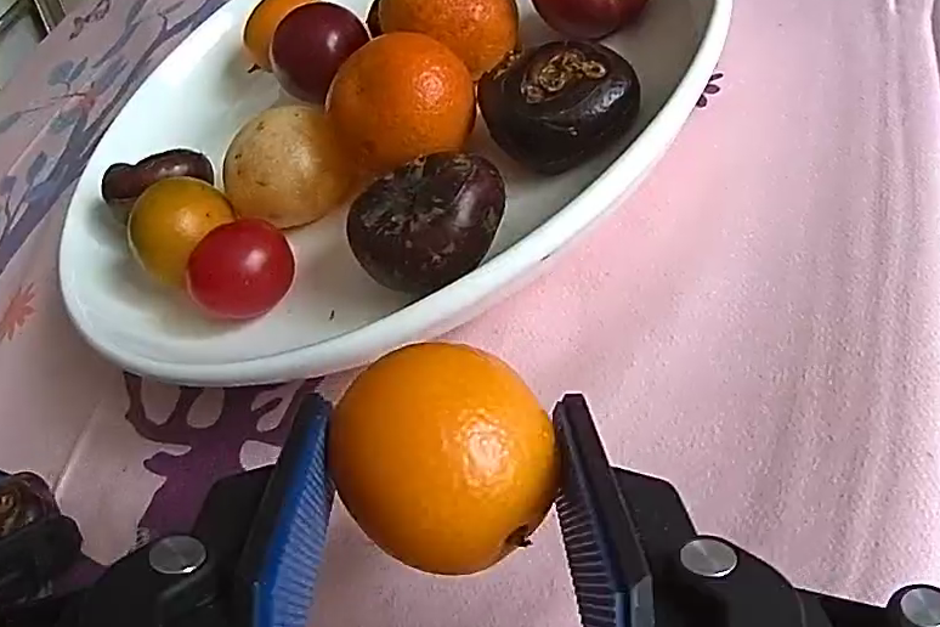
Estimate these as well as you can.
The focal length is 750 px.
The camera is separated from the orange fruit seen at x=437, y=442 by 10 cm.
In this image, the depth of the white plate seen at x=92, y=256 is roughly 25 cm.
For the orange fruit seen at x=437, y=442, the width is 3 cm.
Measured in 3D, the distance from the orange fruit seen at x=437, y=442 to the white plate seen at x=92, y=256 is 20 cm.
